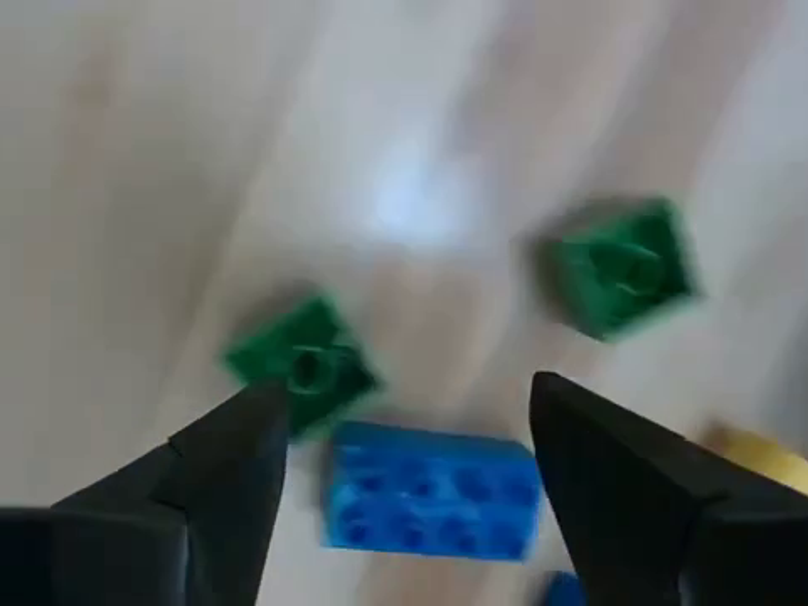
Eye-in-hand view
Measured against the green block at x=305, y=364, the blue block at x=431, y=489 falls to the right in the image.
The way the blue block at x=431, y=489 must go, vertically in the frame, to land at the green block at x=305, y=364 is up.
